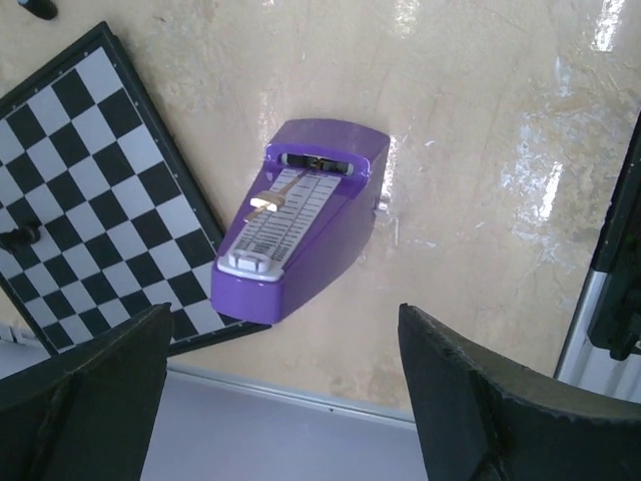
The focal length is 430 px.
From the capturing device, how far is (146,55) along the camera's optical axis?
380mm

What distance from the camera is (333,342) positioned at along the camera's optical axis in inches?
17.77

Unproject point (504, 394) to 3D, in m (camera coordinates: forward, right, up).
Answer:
(0.075, 0.032, -0.027)

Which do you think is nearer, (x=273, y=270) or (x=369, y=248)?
(x=273, y=270)

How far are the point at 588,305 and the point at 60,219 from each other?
51.9cm

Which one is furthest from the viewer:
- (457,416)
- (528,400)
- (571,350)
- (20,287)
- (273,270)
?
(20,287)

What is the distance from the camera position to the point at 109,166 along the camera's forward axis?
409mm

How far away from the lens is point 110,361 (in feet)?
0.324

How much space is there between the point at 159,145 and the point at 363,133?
186 millimetres

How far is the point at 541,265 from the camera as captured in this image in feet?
1.216

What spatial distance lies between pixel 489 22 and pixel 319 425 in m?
0.430

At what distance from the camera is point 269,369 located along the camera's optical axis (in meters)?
0.487

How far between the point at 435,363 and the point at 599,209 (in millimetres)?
308

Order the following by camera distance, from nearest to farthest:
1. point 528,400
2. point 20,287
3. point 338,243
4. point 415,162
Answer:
point 528,400
point 338,243
point 415,162
point 20,287

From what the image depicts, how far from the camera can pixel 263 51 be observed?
0.356 meters

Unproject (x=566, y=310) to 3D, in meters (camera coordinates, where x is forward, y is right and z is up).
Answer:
(0.380, 0.215, -0.061)

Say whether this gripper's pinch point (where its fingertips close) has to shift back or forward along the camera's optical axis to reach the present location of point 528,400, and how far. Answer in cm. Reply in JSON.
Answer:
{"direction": "back", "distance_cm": 7.8}

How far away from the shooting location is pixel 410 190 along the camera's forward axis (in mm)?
372

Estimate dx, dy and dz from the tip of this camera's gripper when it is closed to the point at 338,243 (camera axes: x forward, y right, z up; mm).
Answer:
(135, 23, 24)

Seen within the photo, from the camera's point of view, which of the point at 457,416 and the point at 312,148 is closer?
the point at 457,416

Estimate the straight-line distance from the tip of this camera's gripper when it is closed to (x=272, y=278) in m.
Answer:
0.060

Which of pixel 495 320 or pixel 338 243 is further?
pixel 495 320

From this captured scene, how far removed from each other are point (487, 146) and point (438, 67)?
73 mm

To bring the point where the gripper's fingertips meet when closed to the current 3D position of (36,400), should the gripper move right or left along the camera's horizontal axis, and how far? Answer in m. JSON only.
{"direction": "left", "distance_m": 0.037}

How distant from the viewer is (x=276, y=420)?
0.504 metres

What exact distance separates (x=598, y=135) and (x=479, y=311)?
17.3 centimetres

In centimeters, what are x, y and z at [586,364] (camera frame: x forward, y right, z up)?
(39.3, 24.1, -11.2)
